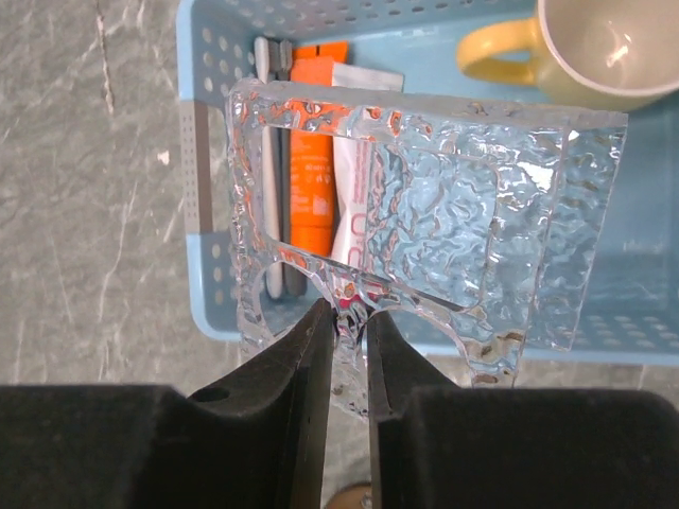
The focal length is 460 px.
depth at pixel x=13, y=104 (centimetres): 43.9
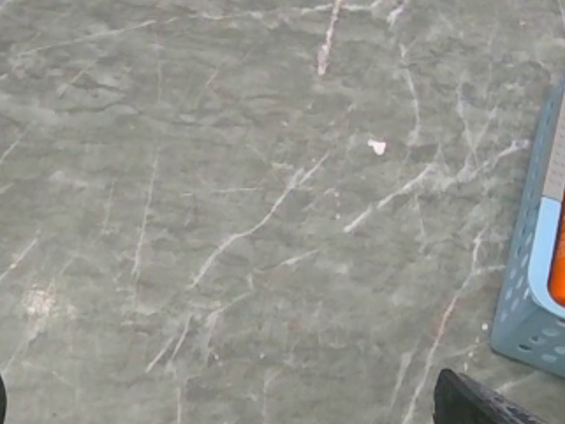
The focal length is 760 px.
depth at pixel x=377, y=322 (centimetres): 44.9
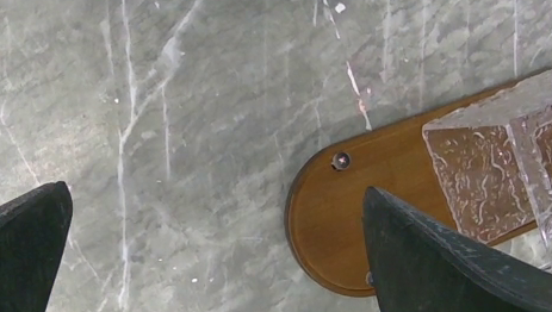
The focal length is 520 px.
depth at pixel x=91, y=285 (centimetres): 31.7
